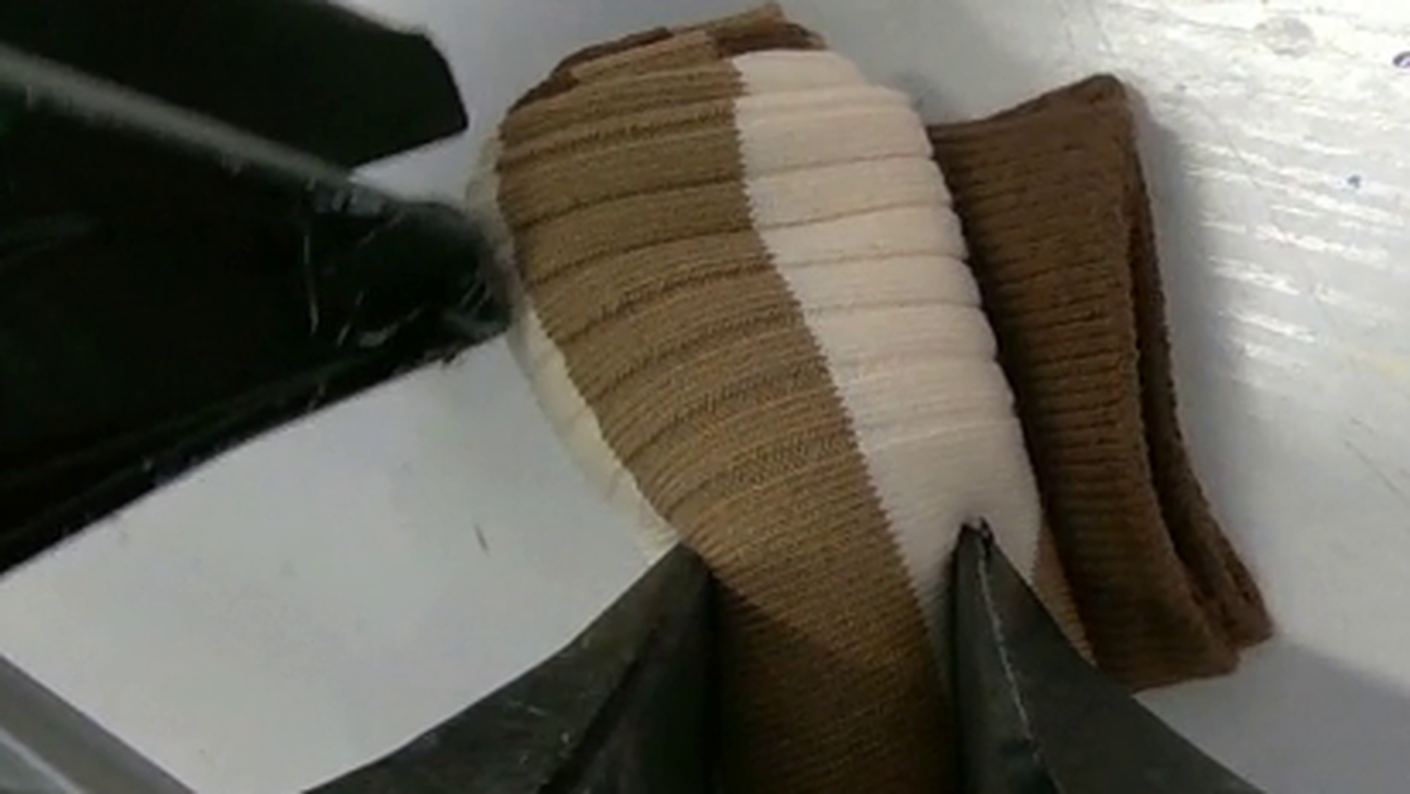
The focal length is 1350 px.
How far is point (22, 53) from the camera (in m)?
0.152
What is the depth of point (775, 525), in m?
0.127
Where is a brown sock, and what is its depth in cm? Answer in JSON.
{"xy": [1048, 176], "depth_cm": 14.7}
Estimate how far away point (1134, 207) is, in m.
0.149
